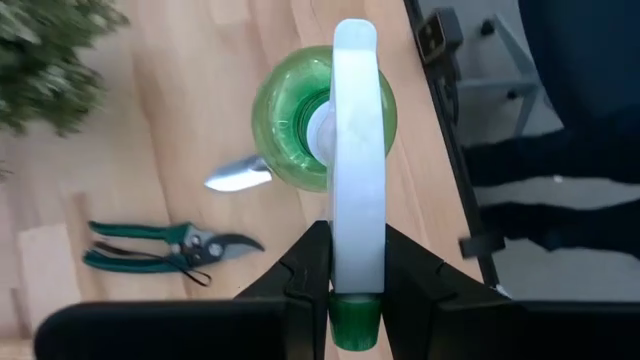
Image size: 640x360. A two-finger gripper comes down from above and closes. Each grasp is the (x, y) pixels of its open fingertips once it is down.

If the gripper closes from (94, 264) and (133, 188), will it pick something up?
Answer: No

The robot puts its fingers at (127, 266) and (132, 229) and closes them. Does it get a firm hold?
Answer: No

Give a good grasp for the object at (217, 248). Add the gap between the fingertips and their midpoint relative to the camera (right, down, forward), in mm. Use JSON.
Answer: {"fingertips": [[158, 286], [180, 208]], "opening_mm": 80, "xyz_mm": [-157, 65, 329]}

